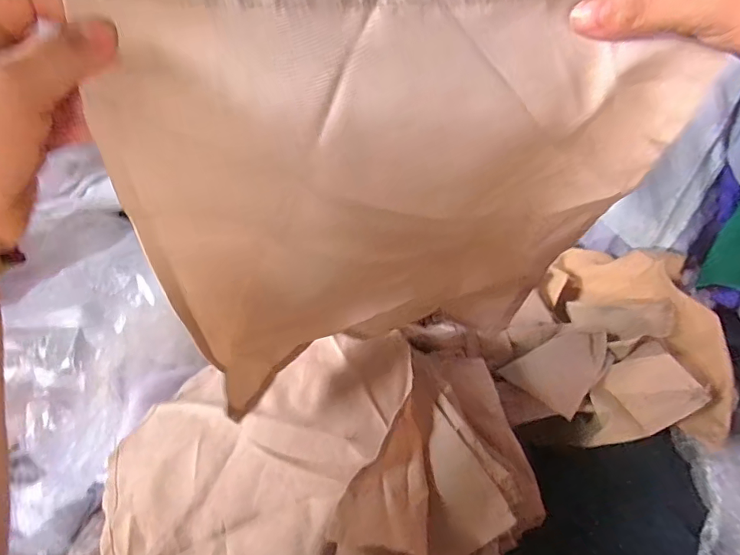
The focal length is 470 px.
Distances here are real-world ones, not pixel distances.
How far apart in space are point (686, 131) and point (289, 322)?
1.747 feet

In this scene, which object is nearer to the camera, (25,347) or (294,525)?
(294,525)

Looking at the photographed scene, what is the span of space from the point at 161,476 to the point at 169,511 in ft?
0.11

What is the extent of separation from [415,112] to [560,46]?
3.38 inches

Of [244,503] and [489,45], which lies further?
[244,503]

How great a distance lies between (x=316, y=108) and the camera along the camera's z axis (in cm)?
24.3

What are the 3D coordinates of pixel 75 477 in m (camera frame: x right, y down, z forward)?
(-0.349, 0.236, 0.518)

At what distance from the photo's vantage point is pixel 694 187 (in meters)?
0.61

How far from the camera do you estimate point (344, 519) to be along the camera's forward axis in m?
0.37

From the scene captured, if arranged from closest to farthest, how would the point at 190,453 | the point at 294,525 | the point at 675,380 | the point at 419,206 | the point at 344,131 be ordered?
the point at 344,131
the point at 419,206
the point at 294,525
the point at 190,453
the point at 675,380

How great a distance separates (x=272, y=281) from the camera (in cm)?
35.0

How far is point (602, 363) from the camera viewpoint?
56.4cm

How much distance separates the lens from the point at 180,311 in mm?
319

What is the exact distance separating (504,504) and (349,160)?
30.7 cm

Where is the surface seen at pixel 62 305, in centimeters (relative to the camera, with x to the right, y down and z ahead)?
(-37.6, 3.5, 54.1)

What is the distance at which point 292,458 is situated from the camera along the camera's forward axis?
41.5 centimetres

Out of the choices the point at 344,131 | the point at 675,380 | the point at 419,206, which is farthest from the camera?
the point at 675,380

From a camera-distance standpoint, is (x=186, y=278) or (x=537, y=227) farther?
(x=537, y=227)

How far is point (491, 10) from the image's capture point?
25.1 centimetres

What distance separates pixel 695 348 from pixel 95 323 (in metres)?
0.70

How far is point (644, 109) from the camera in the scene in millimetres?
278

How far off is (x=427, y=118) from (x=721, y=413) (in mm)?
491

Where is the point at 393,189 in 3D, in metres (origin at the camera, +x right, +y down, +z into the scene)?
(0.013, -0.050, 0.271)
